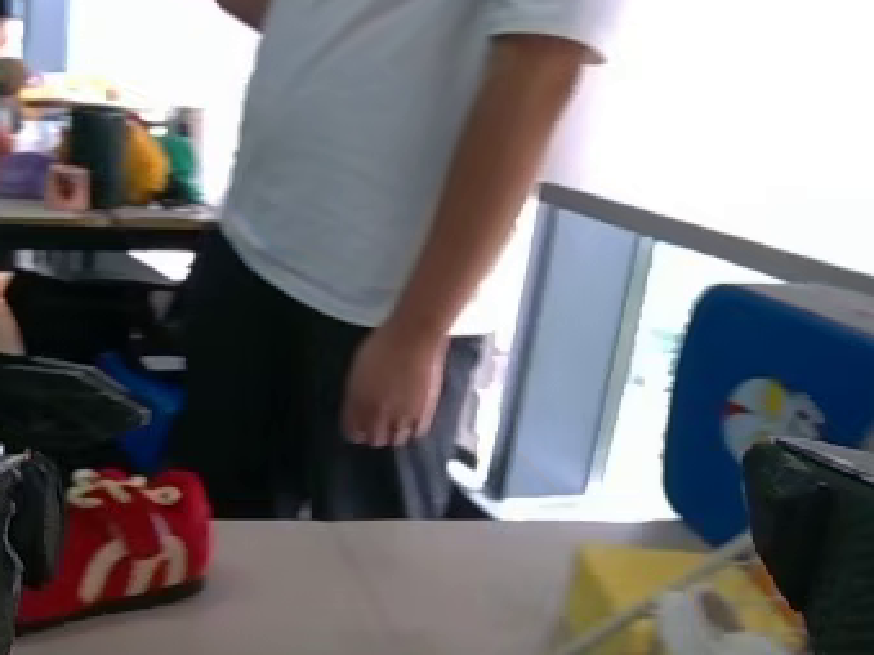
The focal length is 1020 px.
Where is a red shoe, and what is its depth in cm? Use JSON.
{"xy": [137, 535], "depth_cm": 56.3}
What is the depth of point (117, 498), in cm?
57.3
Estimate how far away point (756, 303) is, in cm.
68.9
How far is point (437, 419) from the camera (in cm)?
108.7
